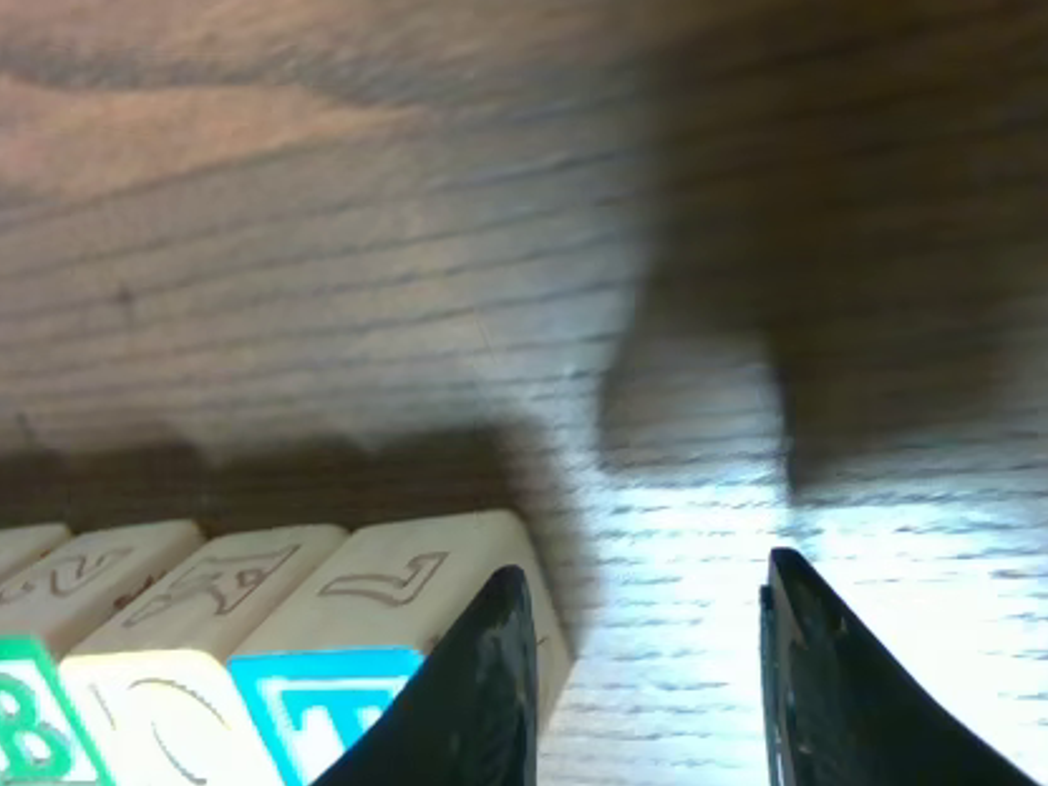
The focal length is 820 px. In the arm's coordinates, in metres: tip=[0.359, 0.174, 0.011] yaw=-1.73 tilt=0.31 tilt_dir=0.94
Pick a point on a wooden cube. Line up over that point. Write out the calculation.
Wooden cube: at (323, 666)
Where the gripper would land: (667, 543)
Gap right in the image ≈ -0.035 m
Gap up in the image ≈ -0.006 m
Image right, in the arm's axes = (cos(yaw), sin(yaw)) = (cos(-1.73), sin(-1.73)) = (-0.159, -0.987)
Image up, in the arm's axes = (-sin(yaw), cos(yaw)) = (0.987, -0.159)
Move = gap right × image right + gap up × image up = -0.035 × (-0.159, -0.987) + (-0.006) × (0.987, -0.159) = (0.000, 0.035) m
Goal = tip + move = (0.359, 0.174) + (0.000, 0.035) = (0.359, 0.209) m
Length of the move = √(0.000² + 0.035²) = 0.035 m
Already lined up (within 0.02 m)? 0.035 ≥ 0.02, so no
